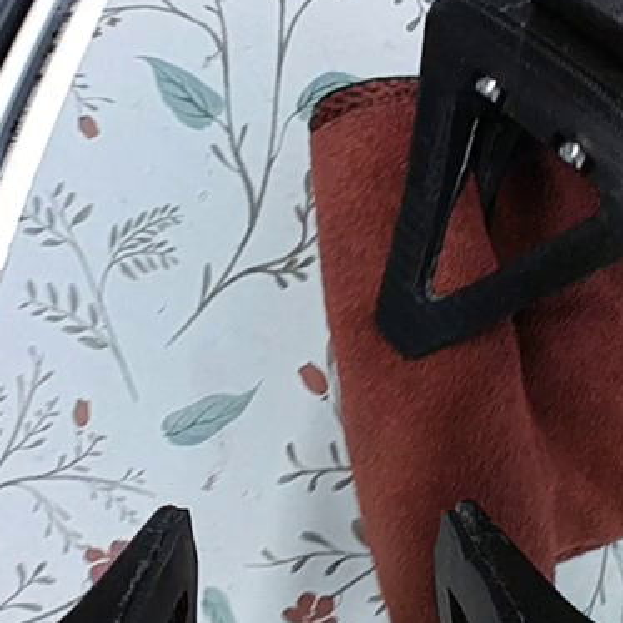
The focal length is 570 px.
Query: Could you tell me how far to the left or right the dark red terry towel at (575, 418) is from the fingers, in centimeters?
Result: Right: 7.9 cm
Query: How far ahead along the tool axis is the dark red terry towel from the TCP, in centimeters?
Result: 5.3 cm
